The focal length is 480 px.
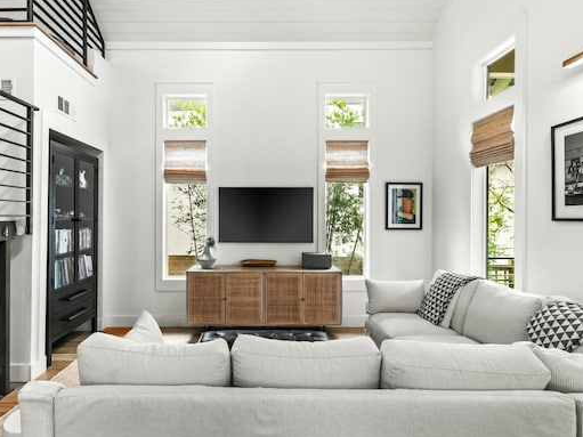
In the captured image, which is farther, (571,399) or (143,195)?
(143,195)

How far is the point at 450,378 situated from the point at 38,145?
11.7 ft

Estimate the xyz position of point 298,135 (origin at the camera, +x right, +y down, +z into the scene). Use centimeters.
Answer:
(8, -101, 577)

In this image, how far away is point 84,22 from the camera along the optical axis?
16.2 feet

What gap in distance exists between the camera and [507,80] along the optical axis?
4337 mm

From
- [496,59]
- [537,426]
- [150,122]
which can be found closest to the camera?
[537,426]

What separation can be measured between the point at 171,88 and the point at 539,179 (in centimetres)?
408

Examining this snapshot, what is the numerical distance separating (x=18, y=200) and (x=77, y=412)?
8.82 feet

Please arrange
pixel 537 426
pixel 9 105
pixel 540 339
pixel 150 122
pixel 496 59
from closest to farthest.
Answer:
pixel 537 426
pixel 540 339
pixel 9 105
pixel 496 59
pixel 150 122

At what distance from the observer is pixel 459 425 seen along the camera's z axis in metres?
1.68

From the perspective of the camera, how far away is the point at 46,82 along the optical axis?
12.9ft

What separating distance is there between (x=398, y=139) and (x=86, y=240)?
3.82m

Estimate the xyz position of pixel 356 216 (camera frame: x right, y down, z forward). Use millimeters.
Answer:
(802, -29, 5950)

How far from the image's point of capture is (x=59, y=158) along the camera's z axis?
14.1ft

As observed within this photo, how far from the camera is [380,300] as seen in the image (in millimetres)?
4409

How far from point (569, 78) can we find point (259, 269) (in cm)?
341

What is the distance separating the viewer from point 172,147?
18.7ft

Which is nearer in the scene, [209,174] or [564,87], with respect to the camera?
[564,87]

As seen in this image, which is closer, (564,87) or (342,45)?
(564,87)

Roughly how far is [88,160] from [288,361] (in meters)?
4.15

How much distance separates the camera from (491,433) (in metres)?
1.68

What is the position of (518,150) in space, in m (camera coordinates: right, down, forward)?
(1.85, -0.56, 3.99)

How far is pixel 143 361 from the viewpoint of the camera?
175 cm
